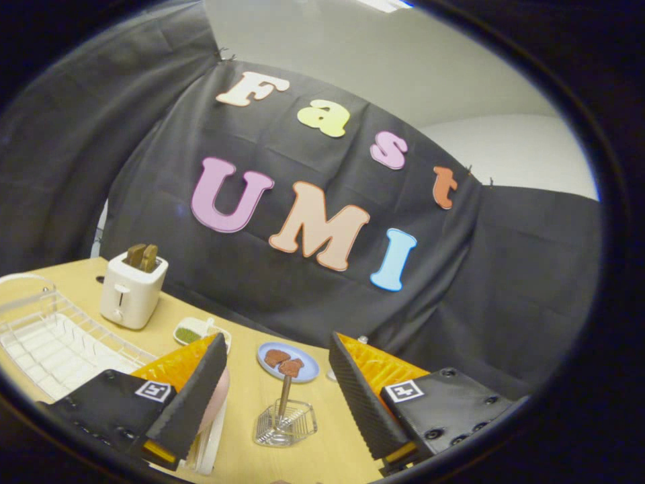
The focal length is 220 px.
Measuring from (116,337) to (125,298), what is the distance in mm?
127

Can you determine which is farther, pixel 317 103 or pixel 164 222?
pixel 317 103

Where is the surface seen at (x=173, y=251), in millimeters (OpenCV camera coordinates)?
(-583, 40, 727)

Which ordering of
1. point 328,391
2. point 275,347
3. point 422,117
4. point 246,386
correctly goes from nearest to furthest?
point 246,386, point 328,391, point 275,347, point 422,117

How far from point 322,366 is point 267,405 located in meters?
0.32

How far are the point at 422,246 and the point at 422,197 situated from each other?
0.28 metres

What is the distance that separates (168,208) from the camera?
0.71 m

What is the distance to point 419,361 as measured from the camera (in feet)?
3.02

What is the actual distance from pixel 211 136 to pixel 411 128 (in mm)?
1042

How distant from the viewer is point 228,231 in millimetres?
787

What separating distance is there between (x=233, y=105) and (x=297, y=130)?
0.34 meters

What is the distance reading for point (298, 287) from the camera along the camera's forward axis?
33.93 inches

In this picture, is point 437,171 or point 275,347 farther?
point 437,171

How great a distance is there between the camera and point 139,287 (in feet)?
1.15

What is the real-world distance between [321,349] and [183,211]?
32.93 inches

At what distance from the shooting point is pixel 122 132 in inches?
19.99

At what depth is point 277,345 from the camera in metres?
0.64

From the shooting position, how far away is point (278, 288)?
2.766 ft

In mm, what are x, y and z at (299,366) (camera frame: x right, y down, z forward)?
(-53, 431, 564)

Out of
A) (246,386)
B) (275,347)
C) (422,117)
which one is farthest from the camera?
(422,117)

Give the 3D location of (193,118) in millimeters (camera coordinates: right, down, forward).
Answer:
(-539, -655, 713)

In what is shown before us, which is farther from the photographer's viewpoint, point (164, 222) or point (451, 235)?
point (451, 235)

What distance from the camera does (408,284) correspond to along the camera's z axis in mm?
998
